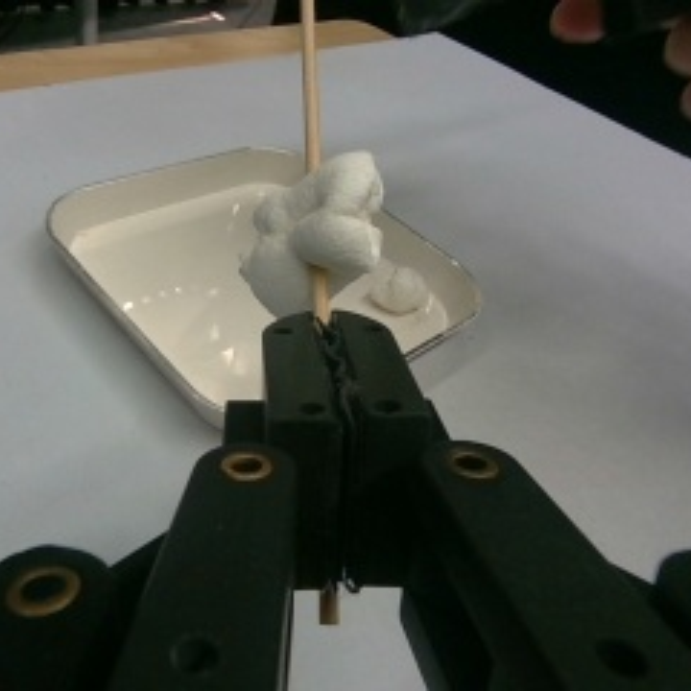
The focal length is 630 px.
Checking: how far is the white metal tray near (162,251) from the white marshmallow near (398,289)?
Taking depth into account, the white metal tray near (162,251) and the white marshmallow near (398,289) are 0.108 m apart.
